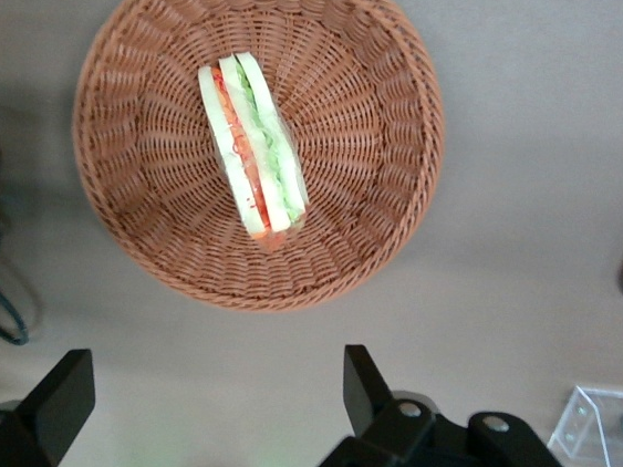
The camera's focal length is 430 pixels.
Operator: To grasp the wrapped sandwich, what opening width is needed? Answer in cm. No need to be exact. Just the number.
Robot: 5
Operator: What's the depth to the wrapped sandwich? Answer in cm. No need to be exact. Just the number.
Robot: 29
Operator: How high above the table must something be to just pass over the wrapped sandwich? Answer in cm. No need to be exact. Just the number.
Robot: 13
